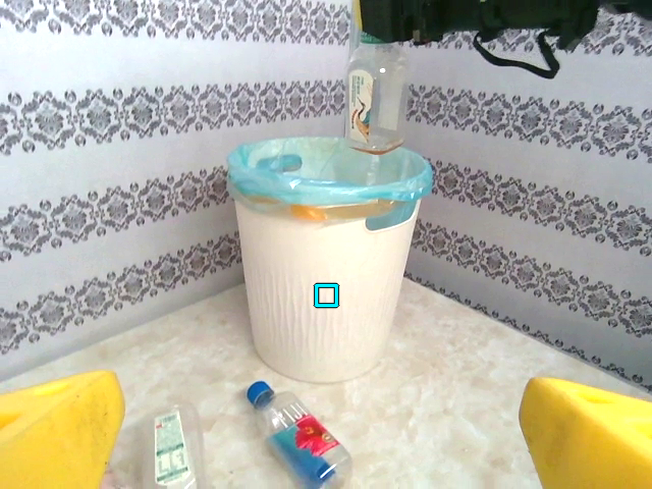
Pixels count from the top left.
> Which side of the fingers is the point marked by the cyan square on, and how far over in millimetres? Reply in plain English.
It comes to 5 mm right.
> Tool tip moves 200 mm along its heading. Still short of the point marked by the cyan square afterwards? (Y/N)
Y
